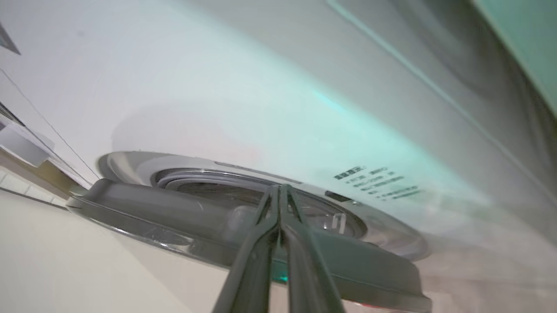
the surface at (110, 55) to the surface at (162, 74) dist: 24 millimeters
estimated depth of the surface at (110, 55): 90 millimeters
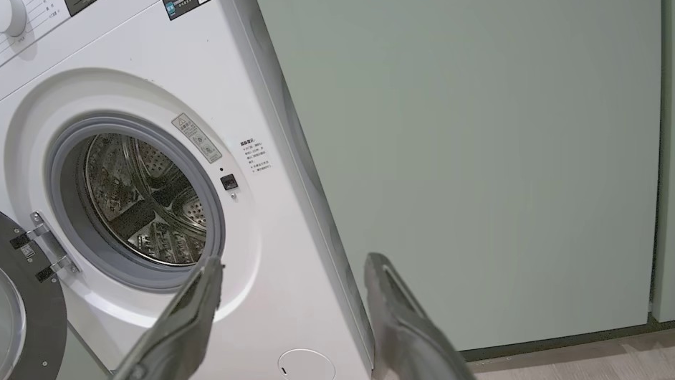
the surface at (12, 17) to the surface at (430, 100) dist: 571 millimeters
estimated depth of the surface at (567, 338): 613 millimeters
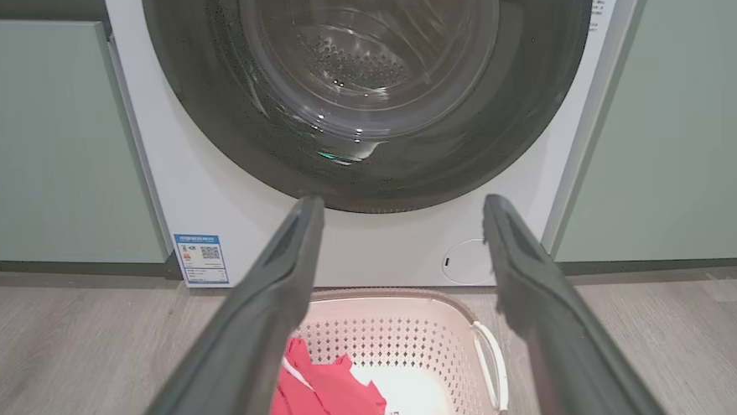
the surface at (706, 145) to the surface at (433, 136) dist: 448 millimeters
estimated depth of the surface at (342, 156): 551 millimeters
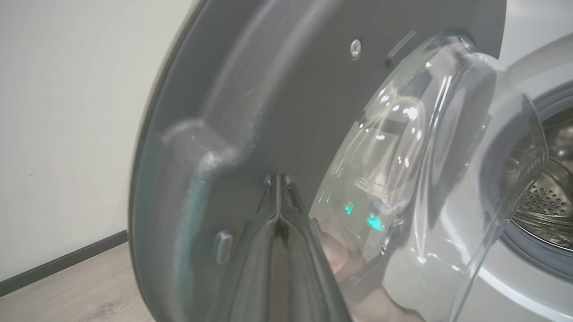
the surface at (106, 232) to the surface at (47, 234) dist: 154 millimeters
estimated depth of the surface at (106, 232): 732 millimeters
